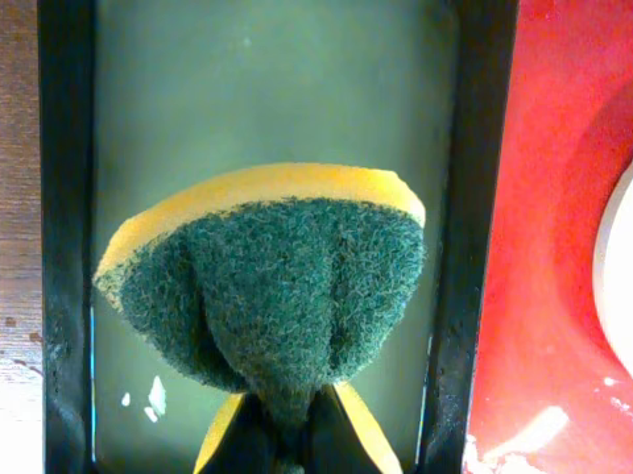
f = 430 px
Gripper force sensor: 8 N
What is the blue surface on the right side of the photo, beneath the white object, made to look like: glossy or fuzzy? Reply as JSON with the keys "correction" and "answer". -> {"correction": "The surface on the right is red, not blue.", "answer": "glossy"}
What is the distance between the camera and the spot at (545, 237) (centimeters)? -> roughly 23.3 cm
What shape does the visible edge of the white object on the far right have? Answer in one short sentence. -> Its visible edge is curved, like part of a circle.
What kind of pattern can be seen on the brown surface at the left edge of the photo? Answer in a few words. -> Wood grain
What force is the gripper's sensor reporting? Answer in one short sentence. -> The gripper's sensor is reporting a force of 8 N.
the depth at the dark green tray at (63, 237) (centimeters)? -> roughly 18.0 cm
